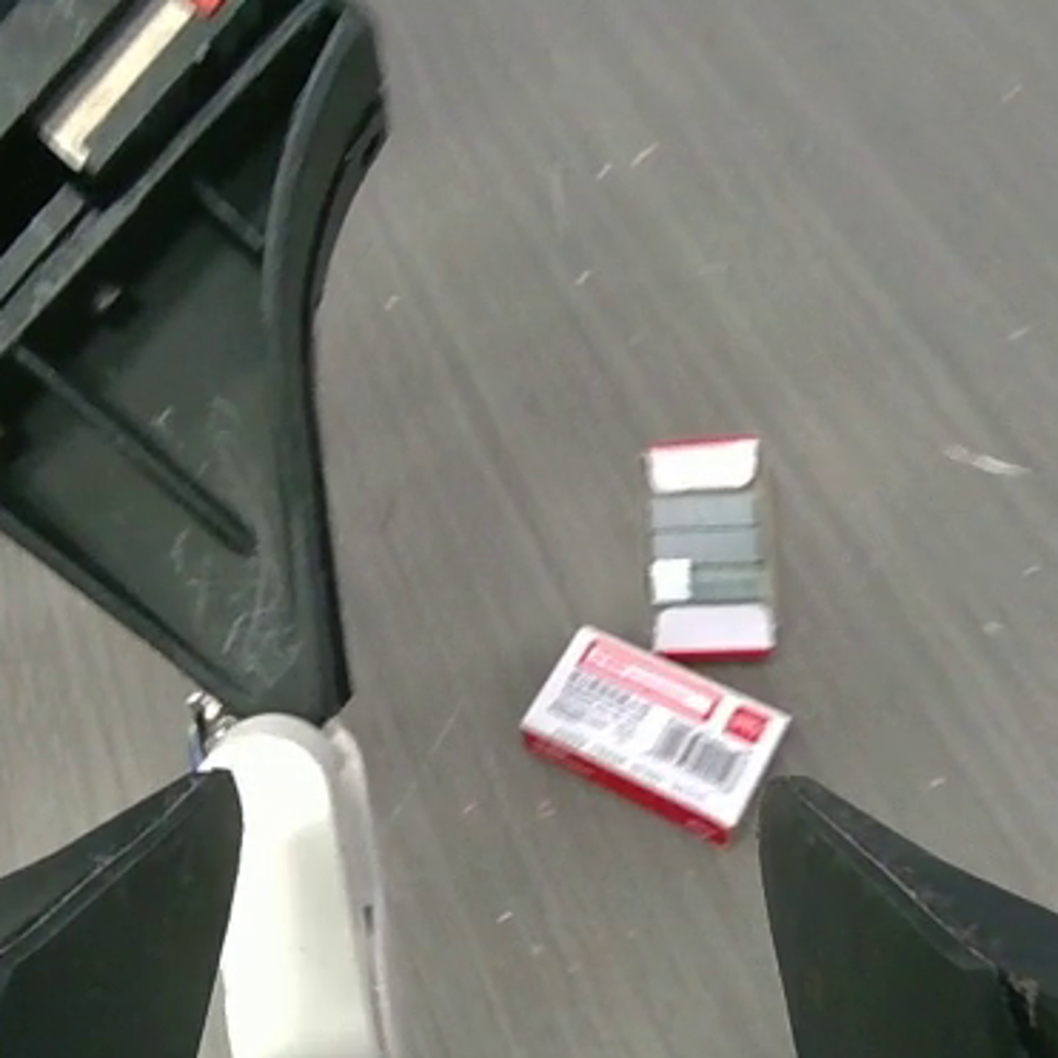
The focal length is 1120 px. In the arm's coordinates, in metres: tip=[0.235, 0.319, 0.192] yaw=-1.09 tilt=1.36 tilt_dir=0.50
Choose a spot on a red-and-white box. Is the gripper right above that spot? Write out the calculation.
Red-and-white box: pixel (677, 742)
Where the gripper would land: (560, 1030)
Offset right in the picture ≈ 0.036 m
Offset up in the picture ≈ 0.075 m
Picture right, in the arm's axes = (cos(yaw), sin(yaw)) = (cos(-1.09), sin(-1.09)) = (0.462, -0.887)
Picture up, in the arm's axes = (-sin(yaw), cos(yaw)) = (0.887, 0.462)
Move = offset right × picture right + offset up × picture up = 0.036 × (0.462, -0.887) + 0.075 × (0.887, 0.462) = (0.083, 0.003) m
Target = tip + move = (0.235, 0.319) + (0.083, 0.003) = (0.318, 0.322) m
Distance to move = √(0.083² + 0.003²) = 0.083 m
Lined up (within 0.02 m)? 0.083 ≥ 0.02, so no
